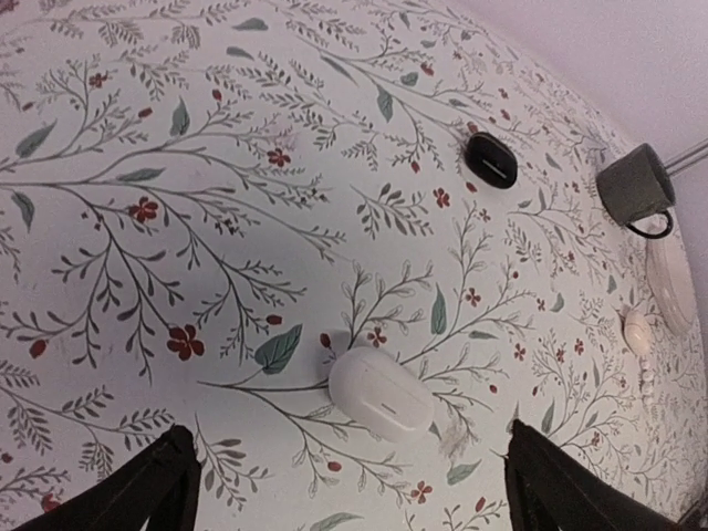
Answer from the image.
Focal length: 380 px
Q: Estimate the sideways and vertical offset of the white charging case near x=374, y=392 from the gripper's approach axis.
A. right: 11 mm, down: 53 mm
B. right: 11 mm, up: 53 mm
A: A.
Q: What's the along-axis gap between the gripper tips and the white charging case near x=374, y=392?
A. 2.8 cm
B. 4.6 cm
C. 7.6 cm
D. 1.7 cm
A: C.
